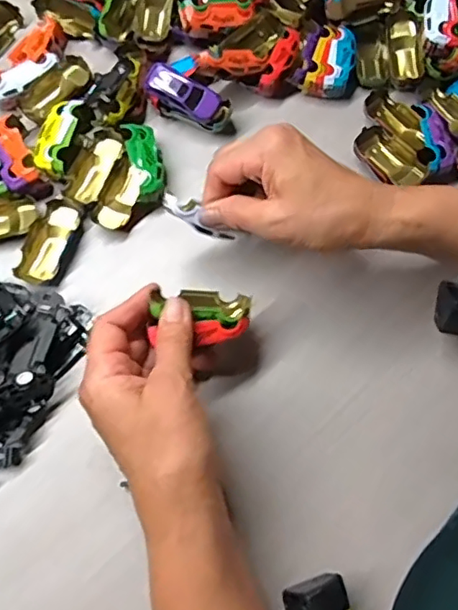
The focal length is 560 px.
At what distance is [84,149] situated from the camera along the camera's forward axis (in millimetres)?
451

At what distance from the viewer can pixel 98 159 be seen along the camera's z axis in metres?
0.458

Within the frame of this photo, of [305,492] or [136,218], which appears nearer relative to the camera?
[305,492]

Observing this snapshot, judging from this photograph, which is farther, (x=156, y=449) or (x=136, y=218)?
(x=136, y=218)

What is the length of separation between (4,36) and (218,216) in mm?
308

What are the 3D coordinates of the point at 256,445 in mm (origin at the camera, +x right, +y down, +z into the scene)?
(21, 90, 399)

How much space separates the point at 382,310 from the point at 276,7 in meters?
0.301

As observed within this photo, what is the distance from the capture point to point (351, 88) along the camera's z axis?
0.454m

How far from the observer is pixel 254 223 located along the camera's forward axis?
1.107 feet

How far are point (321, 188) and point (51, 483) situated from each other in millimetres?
256

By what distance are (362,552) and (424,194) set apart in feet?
0.725

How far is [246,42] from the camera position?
46.7cm

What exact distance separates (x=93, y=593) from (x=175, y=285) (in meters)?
0.197

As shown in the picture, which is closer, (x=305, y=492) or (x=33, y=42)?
(x=305, y=492)

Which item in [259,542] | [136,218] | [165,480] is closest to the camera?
[165,480]

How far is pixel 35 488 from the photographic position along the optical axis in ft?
1.324

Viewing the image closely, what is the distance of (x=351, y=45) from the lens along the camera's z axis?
44.5 centimetres

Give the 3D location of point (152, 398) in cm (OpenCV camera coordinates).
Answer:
(-3.9, 4.7, 32.4)

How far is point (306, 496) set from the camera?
0.384m

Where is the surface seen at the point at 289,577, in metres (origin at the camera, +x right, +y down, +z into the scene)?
(0.039, 0.156, 0.362)

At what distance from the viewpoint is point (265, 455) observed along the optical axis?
1.302ft

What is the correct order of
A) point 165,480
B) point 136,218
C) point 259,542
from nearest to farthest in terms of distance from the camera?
point 165,480, point 259,542, point 136,218

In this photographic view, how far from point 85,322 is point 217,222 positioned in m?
0.128
